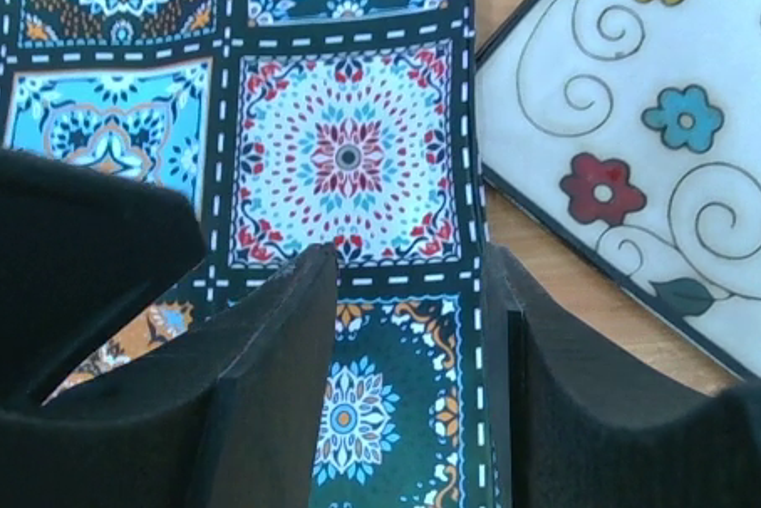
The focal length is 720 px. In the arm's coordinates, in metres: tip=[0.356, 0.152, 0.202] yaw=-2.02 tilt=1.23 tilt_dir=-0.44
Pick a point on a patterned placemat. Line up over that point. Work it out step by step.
Patterned placemat: pixel (252, 82)
Where the gripper would land: (431, 360)
Gap right in the picture ≈ -0.086 m
Gap up in the picture ≈ 0.128 m
Picture right, in the arm's axes = (cos(yaw), sin(yaw)) = (cos(-2.02), sin(-2.02)) = (-0.434, -0.901)
Picture up, in the arm's axes = (-sin(yaw), cos(yaw)) = (0.901, -0.434)
Move = gap right × picture right + gap up × picture up = -0.086 × (-0.434, -0.901) + 0.128 × (0.901, -0.434) = (0.153, 0.022) m
New position = tip + move = (0.356, 0.152) + (0.153, 0.022) = (0.509, 0.174) m
Distance to move = √(0.153² + 0.022²) = 0.155 m
Lined up before moving (within 0.02 m)? 0.155 ≥ 0.02, so no
